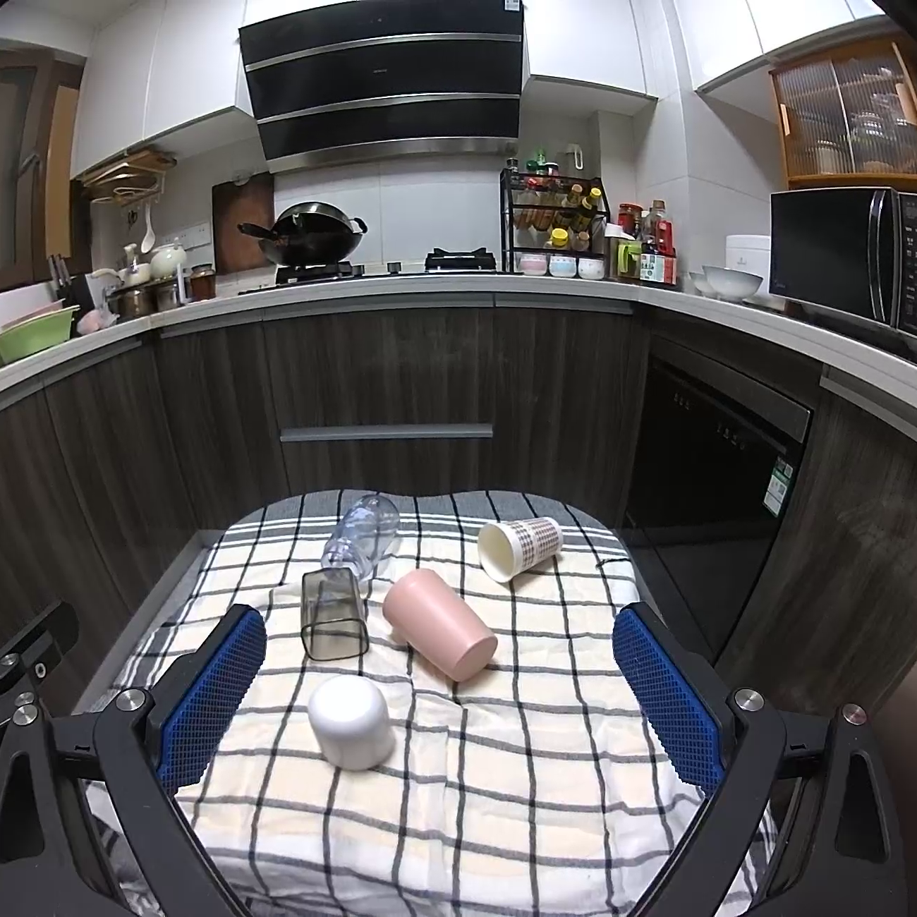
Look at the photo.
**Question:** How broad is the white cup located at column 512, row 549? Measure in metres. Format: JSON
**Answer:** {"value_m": 0.060}

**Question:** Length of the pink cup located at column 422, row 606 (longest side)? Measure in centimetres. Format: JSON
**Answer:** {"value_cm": 12.0}

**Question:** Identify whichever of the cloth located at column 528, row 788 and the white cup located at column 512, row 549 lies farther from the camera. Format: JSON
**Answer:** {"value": "white cup"}

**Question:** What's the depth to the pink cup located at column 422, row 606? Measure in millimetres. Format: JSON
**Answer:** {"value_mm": 406}

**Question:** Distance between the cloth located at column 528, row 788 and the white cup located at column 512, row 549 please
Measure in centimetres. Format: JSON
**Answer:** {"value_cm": 26.7}

